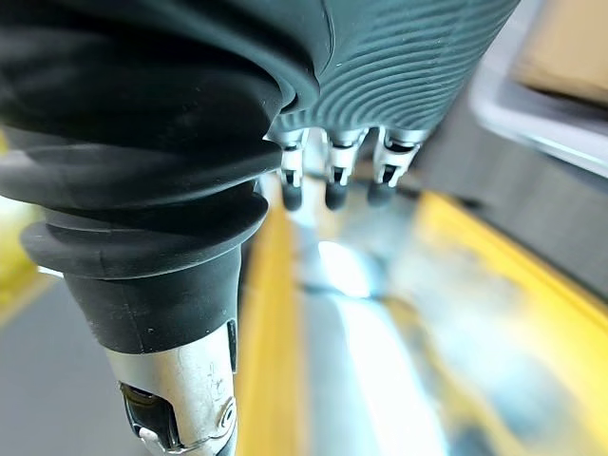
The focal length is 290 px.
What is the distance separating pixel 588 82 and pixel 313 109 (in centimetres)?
27.4

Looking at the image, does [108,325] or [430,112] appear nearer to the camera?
[108,325]

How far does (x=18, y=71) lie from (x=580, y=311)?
65.6 centimetres

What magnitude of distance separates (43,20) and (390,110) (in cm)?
7.4

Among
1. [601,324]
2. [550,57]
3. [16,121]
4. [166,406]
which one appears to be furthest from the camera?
[601,324]

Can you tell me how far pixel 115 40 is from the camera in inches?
1.37

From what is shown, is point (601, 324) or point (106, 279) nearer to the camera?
point (106, 279)

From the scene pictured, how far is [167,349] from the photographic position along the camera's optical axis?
2.46 inches

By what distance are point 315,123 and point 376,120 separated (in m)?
0.02

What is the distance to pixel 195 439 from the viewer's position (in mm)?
68

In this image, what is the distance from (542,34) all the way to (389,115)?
0.31 meters

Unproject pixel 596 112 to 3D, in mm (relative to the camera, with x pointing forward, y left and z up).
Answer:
(216, -231, 100)

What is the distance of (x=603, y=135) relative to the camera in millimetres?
208

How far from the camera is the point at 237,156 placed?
0.05 metres

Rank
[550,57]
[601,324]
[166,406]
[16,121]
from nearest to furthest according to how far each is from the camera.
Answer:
[16,121] → [166,406] → [550,57] → [601,324]

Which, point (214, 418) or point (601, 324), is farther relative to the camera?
point (601, 324)

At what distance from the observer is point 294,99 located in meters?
0.06

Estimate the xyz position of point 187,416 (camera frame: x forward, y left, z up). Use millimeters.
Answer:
(67, 25, -41)

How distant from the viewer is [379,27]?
5.1 centimetres

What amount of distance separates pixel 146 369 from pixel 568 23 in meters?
0.38

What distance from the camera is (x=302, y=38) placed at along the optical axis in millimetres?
48

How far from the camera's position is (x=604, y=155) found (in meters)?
0.21

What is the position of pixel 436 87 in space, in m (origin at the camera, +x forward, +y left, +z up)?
(0.072, -0.035, 0.039)
